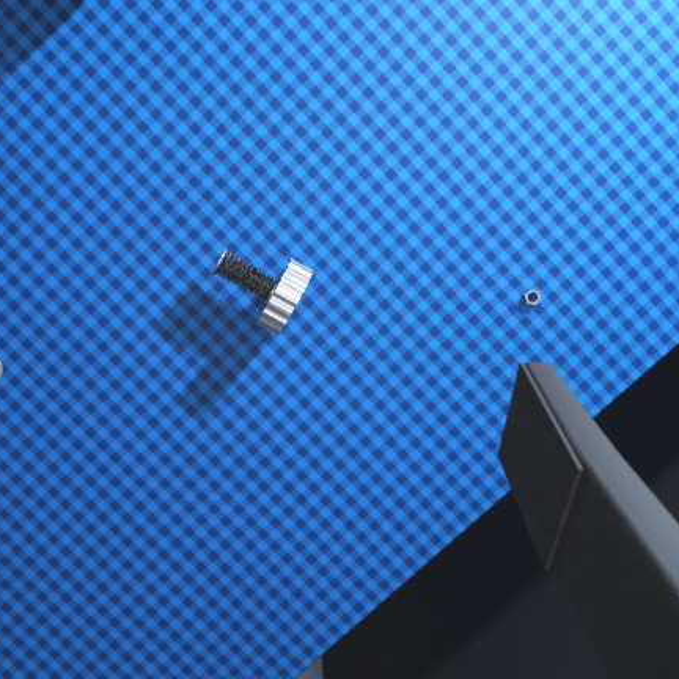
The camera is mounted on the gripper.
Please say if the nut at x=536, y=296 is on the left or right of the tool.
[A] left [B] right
[B]

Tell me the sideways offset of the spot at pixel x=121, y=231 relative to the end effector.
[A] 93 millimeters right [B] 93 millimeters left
[B]

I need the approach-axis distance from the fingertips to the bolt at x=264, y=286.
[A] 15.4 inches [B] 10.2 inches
[B]

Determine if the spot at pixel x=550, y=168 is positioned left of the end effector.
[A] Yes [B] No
[B]

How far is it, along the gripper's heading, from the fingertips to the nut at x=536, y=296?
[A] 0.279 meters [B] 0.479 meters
[A]

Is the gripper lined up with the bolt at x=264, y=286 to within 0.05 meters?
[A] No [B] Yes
[A]

